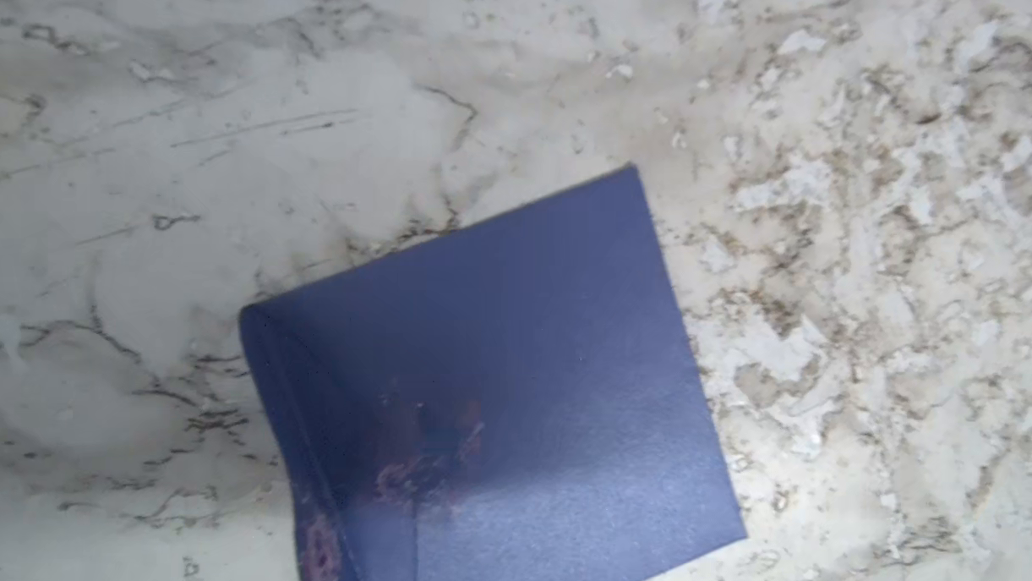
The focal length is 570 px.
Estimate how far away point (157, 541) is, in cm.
15.3
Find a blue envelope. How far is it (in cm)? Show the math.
Pixel: (522, 375)
Edges: (294, 517), (698, 369)
Apparent span = sqrt((698 - 294)^2 + (517 - 369)^2) = 430 px
Physical span ≈ 11.9 cm
Distance from the camera = focal length * physical span / apparent span = 570 * 11.9 / 430 = 15.8 cm
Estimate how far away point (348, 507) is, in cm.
15.9
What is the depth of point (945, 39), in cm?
17.1
